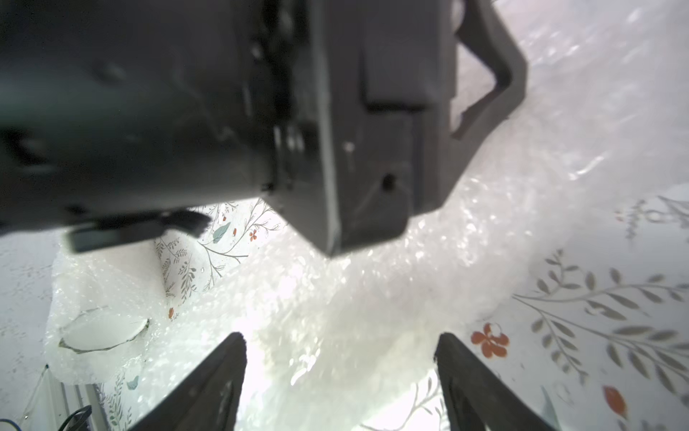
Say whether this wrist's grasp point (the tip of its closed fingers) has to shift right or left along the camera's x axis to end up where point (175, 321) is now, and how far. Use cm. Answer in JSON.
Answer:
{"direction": "left", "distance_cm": 19.6}

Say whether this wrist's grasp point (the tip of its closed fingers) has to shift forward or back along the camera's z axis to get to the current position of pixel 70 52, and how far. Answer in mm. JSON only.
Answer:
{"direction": "back", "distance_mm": 62}

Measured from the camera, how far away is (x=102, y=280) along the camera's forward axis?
256 mm

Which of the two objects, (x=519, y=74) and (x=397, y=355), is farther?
(x=397, y=355)

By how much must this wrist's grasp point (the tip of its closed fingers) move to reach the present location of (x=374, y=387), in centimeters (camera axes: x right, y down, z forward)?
(2.1, 5.7, 6.2)

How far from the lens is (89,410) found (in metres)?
0.318

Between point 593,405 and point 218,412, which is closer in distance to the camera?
point 218,412

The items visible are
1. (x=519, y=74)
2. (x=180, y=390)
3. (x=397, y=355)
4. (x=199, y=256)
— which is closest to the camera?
(x=180, y=390)

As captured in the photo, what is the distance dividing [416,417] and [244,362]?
0.361 ft

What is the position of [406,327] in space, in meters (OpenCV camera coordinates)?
(0.043, 0.071, 0.158)

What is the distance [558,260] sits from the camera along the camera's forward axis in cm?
13.0

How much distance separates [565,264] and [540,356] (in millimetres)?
46

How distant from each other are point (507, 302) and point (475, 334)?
25mm

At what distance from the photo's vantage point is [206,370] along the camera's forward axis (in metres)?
0.073

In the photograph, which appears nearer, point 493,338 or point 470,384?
point 470,384

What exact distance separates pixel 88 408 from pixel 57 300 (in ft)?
0.581

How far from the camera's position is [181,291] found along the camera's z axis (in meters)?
0.296

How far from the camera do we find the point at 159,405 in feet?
0.201

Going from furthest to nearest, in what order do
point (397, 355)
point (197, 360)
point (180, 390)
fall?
point (197, 360) → point (397, 355) → point (180, 390)

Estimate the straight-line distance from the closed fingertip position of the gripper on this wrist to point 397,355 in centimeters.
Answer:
7.9

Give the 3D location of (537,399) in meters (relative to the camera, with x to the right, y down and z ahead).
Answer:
(0.097, 0.087, 0.119)

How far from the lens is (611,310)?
0.115 metres

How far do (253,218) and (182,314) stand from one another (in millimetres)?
136

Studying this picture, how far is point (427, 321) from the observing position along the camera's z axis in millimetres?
153

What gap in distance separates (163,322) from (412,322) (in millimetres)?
292

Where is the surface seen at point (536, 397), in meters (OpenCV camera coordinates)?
(0.096, 0.086, 0.119)

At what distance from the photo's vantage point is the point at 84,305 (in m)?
0.246
